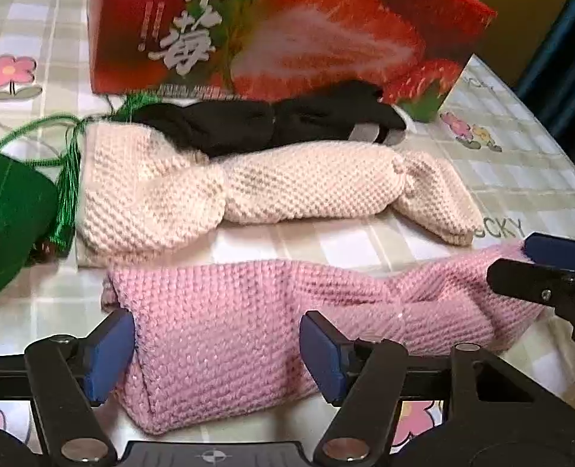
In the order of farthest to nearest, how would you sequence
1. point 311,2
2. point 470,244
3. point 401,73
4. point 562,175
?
1. point 562,175
2. point 401,73
3. point 470,244
4. point 311,2

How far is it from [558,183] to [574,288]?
0.342m

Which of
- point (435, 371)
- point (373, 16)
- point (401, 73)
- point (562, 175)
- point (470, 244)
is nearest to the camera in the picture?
point (435, 371)

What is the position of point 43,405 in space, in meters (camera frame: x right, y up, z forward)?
(-0.043, -0.032, 0.067)

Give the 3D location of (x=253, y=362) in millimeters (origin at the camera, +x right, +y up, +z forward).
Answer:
(-12, -51, 169)

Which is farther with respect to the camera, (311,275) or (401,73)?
(401,73)

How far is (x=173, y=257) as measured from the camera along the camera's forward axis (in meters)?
0.208

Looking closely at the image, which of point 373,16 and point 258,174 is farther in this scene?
point 373,16

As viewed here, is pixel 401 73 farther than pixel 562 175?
No

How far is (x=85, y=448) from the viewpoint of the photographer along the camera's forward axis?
5.8cm

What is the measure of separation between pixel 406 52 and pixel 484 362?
11.47 inches

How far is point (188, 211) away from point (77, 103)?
0.412 ft

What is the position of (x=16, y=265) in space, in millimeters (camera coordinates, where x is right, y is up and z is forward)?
(-107, -14, 152)

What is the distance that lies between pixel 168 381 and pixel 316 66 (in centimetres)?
24.3

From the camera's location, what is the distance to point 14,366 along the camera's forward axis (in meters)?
0.085

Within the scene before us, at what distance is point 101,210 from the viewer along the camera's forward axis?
0.177m

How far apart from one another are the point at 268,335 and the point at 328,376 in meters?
0.065

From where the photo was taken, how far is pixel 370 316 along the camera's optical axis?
0.184m

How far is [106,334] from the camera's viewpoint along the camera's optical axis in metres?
0.117

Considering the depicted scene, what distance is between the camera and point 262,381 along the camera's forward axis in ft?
0.555

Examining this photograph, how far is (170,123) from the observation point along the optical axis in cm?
22.5

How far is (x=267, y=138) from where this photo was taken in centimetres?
25.4

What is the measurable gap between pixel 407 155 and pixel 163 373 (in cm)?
21.1
